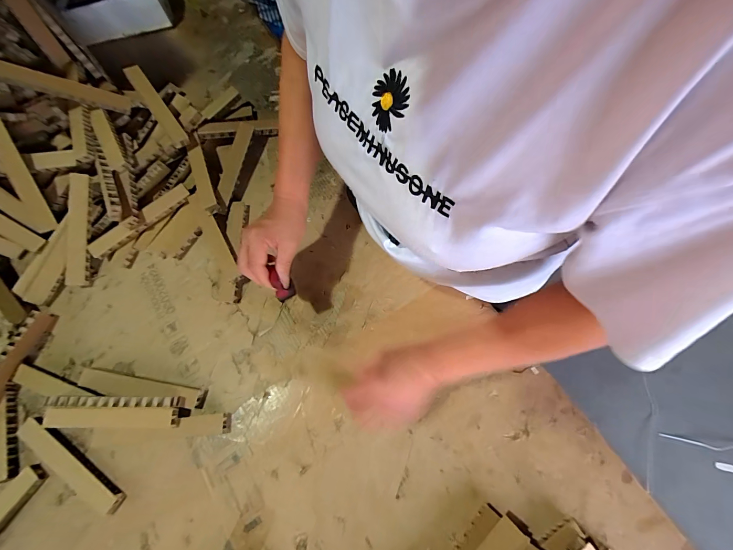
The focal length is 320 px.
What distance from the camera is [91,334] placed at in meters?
0.560

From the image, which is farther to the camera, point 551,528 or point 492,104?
point 551,528

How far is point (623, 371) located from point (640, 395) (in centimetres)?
9.3

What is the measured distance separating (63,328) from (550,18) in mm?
786

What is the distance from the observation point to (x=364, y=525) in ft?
1.465

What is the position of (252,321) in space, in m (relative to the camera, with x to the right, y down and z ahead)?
(-0.198, 0.082, 0.558)

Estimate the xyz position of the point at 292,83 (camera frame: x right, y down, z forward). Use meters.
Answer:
(-0.100, -0.260, 0.436)

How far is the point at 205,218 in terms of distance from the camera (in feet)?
1.978

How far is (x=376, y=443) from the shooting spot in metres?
0.482

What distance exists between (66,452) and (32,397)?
0.412 ft

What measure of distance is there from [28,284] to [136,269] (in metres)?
0.184

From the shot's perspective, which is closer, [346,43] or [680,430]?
[346,43]

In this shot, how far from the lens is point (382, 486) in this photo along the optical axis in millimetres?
463

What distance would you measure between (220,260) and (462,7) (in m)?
0.541

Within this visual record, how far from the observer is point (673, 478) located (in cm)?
100.2

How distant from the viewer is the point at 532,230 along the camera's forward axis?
201 millimetres

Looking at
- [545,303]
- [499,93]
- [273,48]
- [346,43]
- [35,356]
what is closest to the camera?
[499,93]

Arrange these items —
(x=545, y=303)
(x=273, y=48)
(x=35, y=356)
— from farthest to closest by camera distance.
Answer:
(x=273, y=48) > (x=35, y=356) > (x=545, y=303)

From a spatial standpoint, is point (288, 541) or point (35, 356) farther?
point (35, 356)

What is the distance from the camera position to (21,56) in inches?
23.26

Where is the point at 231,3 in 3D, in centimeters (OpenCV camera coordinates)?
(-36.5, -73.5, 87.1)

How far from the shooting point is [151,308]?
575 millimetres

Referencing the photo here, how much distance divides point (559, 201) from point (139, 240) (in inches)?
27.28
